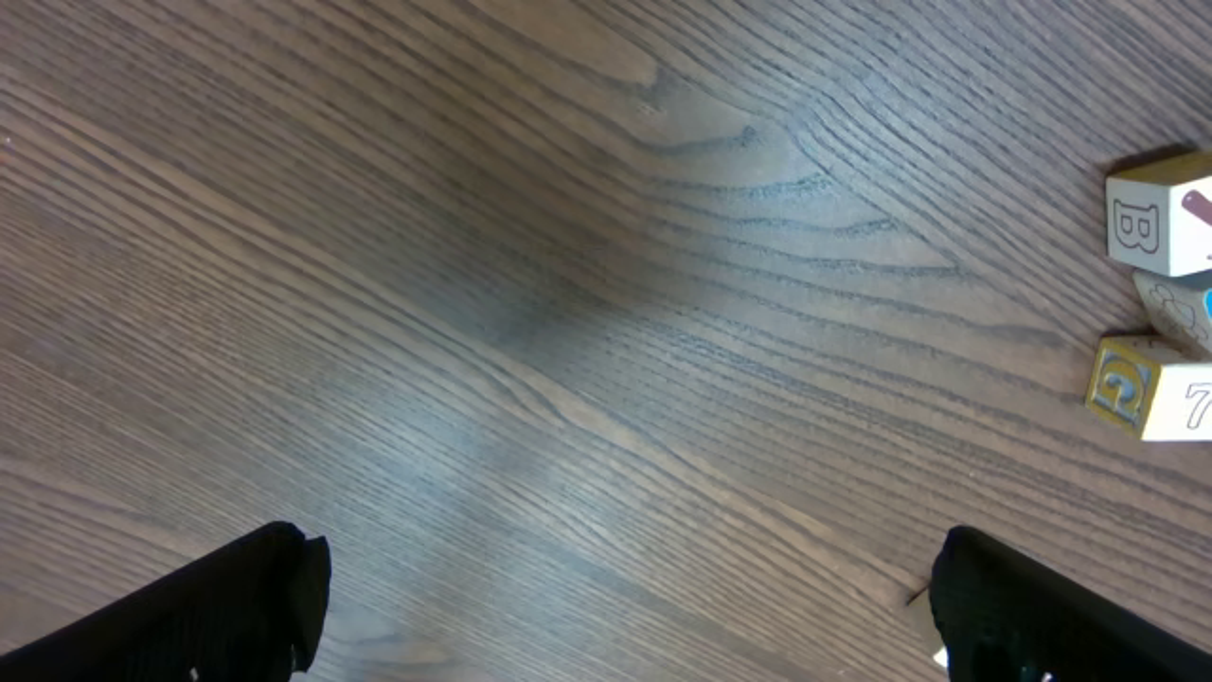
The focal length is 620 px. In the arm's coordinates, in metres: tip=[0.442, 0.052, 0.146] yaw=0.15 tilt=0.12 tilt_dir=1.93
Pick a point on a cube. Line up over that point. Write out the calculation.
Cube: at (1159, 196)
Where the gripper would land: (616, 297)
Error right in the picture ≈ 0.172 m
Error up in the picture ≈ 0.046 m
Picture right, in the arm's axes = (cos(yaw), sin(yaw)) = (cos(0.15), sin(0.15)) = (0.989, 0.149)
Picture up, in the arm's axes = (-sin(yaw), cos(yaw)) = (-0.149, 0.989)
Move = error right * picture right + error up * picture up = 0.172 * (0.989, 0.149) + 0.046 * (-0.149, 0.989) = (0.163, 0.071) m
New position = tip + move = (0.442, 0.052) + (0.163, 0.071) = (0.605, 0.123) m
Length of the move = sqrt(0.163^2 + 0.071^2) = 0.178 m
Lined up already (within 0.02 m)? 0.178 >= 0.02, so no
